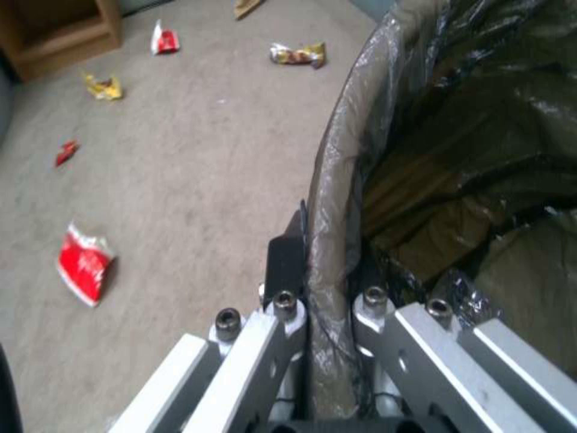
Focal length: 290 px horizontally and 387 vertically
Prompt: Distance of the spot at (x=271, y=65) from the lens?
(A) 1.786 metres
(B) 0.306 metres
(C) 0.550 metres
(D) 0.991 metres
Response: (D) 0.991 metres

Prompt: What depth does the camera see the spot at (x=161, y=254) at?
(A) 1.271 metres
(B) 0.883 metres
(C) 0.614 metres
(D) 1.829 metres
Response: (C) 0.614 metres

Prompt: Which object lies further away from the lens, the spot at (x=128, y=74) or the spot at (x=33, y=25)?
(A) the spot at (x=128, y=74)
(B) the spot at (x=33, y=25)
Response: (B) the spot at (x=33, y=25)

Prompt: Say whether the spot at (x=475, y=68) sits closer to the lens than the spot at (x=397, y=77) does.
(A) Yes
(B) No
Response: (B) No

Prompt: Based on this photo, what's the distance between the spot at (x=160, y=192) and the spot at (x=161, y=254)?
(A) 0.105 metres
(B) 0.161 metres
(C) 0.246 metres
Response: (B) 0.161 metres

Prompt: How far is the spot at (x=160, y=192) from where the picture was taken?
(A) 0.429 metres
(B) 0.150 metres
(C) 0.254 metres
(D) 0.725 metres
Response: (D) 0.725 metres

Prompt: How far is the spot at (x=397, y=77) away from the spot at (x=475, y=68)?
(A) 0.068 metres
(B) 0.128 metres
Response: (A) 0.068 metres

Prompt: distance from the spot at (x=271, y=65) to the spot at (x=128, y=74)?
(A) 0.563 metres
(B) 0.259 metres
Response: (A) 0.563 metres

